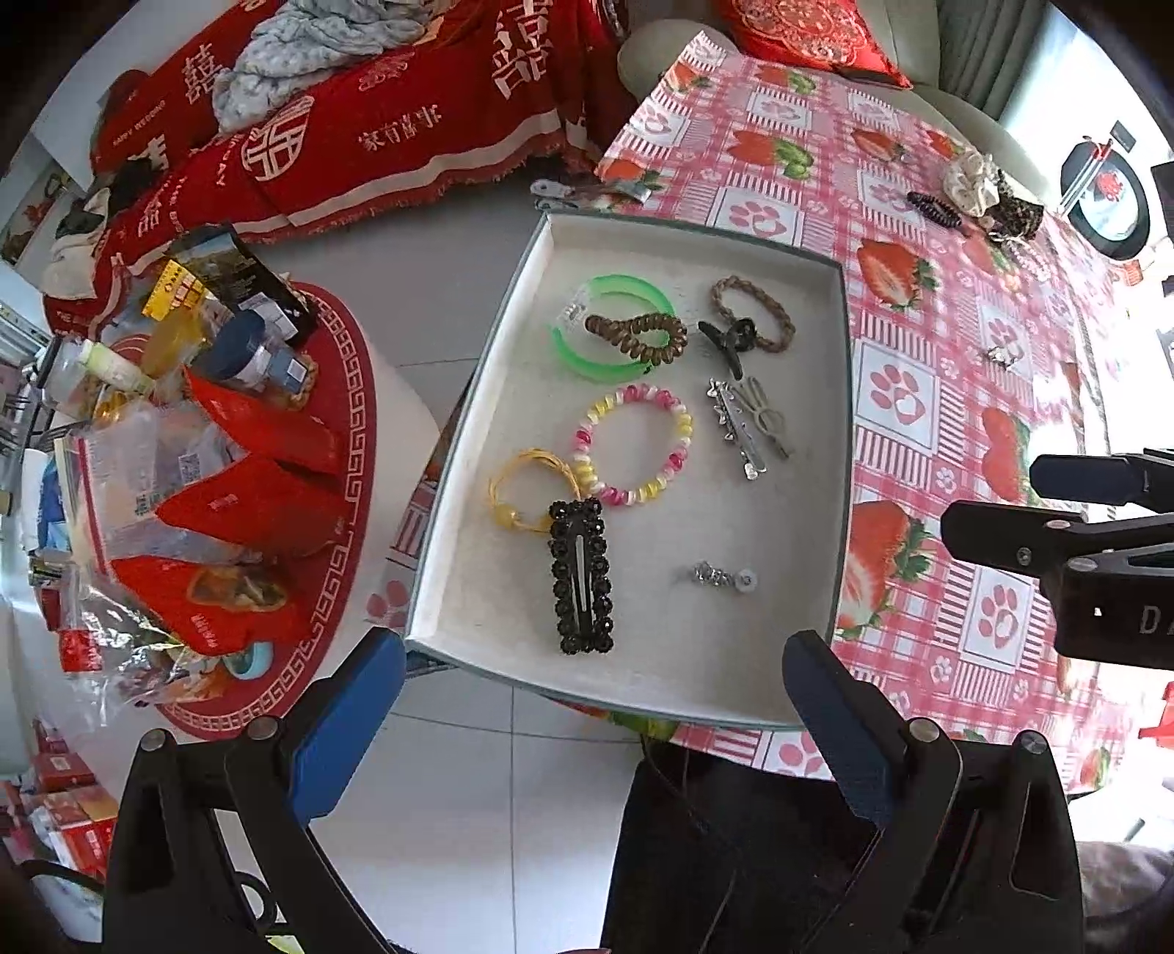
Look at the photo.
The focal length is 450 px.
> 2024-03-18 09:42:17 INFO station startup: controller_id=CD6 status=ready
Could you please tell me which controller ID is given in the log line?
The controller ID is CD6.
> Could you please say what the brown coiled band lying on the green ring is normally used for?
It is normally used for tying back hair.
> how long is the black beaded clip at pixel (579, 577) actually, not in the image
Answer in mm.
79
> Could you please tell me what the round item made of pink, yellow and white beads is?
It is a beaded bracelet.
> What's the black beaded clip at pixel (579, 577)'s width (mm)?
27
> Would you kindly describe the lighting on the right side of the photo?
Very bright, partly overexposed
